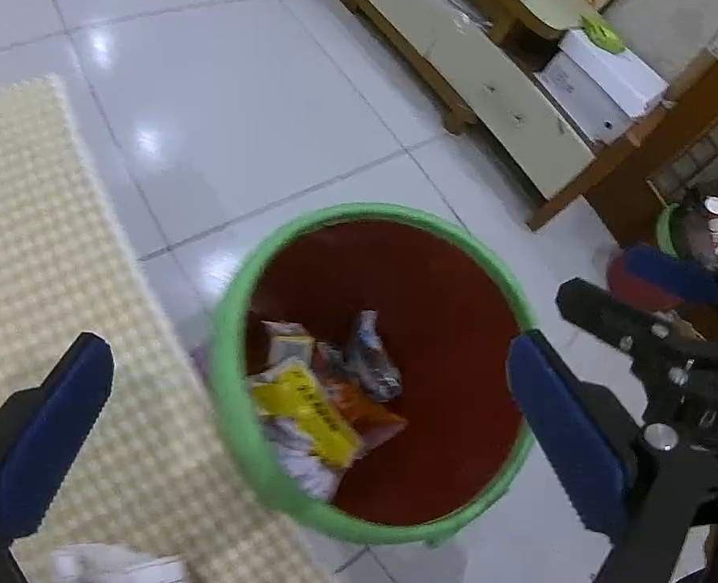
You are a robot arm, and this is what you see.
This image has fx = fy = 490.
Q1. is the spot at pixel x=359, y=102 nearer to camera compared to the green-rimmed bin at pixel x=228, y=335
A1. no

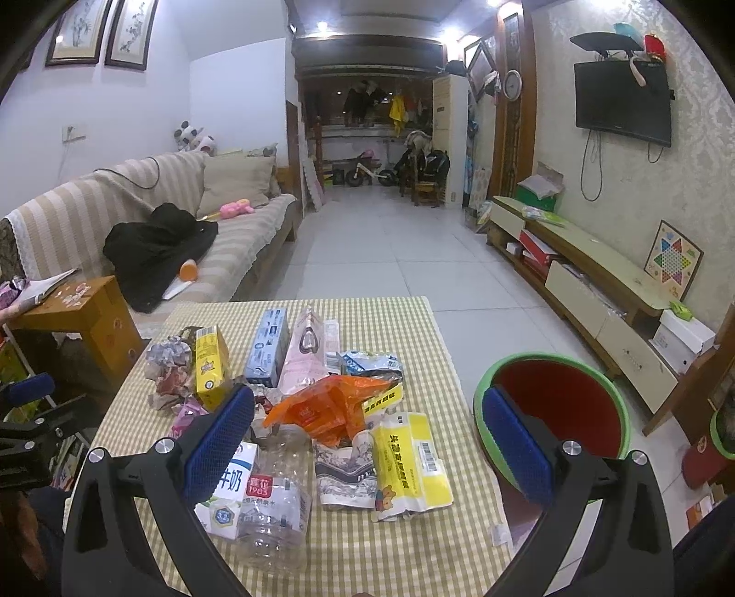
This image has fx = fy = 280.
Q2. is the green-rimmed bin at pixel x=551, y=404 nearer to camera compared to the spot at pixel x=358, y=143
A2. yes

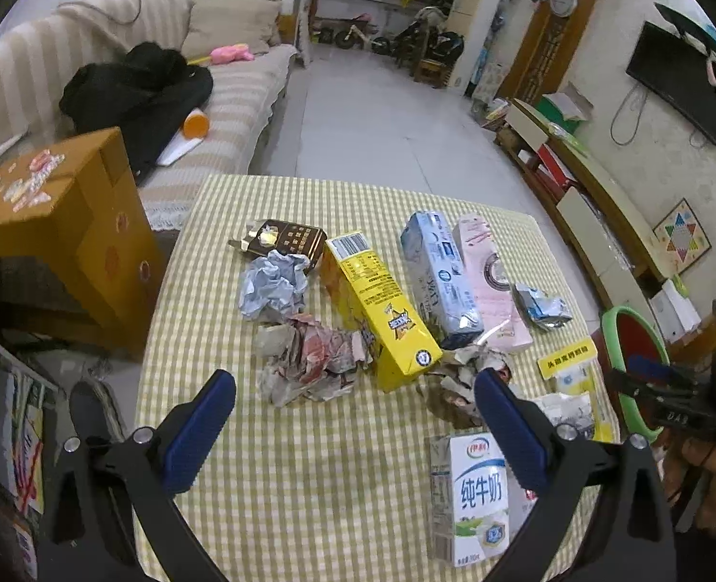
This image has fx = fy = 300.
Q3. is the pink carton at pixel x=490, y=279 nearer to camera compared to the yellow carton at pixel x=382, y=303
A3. no

